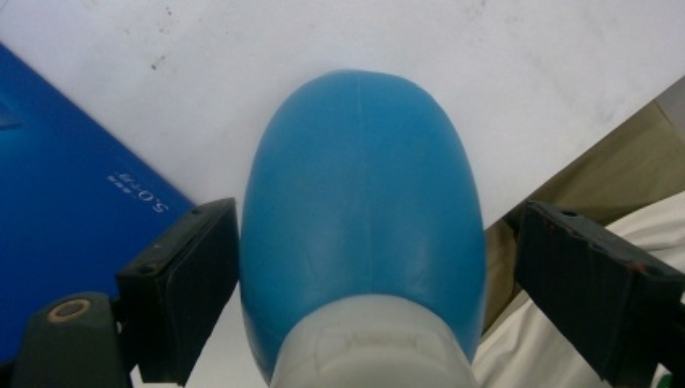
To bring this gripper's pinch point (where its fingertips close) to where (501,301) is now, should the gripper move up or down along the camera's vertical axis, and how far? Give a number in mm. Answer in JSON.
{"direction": "down", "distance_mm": 86}

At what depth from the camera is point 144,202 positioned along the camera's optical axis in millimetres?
185

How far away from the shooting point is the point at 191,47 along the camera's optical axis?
0.20m

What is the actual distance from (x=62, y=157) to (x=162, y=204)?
4.9 centimetres

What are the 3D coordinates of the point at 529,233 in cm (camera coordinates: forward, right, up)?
(9.9, 5.3, -1.1)

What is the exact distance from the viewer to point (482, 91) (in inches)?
7.74

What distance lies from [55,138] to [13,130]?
0.052 ft

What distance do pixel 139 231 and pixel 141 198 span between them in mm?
24

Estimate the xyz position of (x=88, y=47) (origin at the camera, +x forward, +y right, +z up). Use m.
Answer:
(0.191, -0.140, 0.081)

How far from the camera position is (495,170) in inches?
8.19

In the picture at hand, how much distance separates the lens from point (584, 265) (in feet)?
0.26

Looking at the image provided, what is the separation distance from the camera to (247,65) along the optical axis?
0.650ft

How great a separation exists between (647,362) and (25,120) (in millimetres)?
242

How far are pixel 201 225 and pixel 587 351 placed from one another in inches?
3.69

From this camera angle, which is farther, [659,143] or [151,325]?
[659,143]

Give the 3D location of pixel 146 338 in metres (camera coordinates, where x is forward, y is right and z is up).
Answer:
(0.068, -0.038, -0.028)

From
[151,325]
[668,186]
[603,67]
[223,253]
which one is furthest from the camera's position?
[668,186]

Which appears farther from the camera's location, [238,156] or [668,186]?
[668,186]

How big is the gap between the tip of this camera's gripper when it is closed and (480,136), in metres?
0.12

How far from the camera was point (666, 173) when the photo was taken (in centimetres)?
29.4

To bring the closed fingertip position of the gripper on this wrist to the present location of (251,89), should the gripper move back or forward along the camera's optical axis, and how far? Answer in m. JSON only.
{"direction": "forward", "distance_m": 0.088}

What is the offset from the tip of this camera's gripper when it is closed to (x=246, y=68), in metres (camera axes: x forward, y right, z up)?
(0.085, -0.064, 0.079)

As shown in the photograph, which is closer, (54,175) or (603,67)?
(54,175)

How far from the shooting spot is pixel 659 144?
0.29 meters

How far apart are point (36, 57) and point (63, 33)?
0.02 m

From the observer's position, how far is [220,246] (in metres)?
0.09

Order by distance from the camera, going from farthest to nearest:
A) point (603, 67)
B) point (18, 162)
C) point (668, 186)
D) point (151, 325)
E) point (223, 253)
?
point (668, 186)
point (603, 67)
point (18, 162)
point (223, 253)
point (151, 325)
